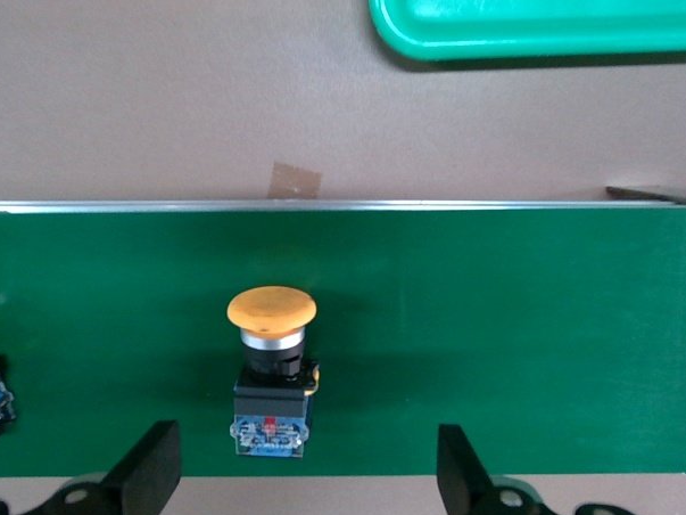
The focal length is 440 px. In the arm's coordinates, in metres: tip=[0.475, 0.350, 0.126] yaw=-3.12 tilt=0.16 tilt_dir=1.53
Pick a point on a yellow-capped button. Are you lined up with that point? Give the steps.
Yellow-capped button: pixel (270, 370)
Spot straight below the gripper: (318, 382)
Offset right in the image: about -0.021 m
Offset up in the image: about 0.008 m
Image right, in the arm's axes = (cos(yaw), sin(yaw)) = (cos(-3.12), sin(-3.12)) = (-1.000, -0.022)
Image up, in the arm's axes = (-sin(yaw), cos(yaw)) = (0.022, -1.000)
Move = offset right * image right + offset up * image up = -0.021 * (-1.000, -0.022) + 0.008 * (0.022, -1.000) = (0.021, -0.008) m
New position = tip + move = (0.475, 0.350) + (0.021, -0.008) = (0.496, 0.342) m
Length of the move = sqrt(0.021^2 + (-0.008)^2) = 0.022 m
Lined up (within 0.02 m)? 0.022 >= 0.02, so no
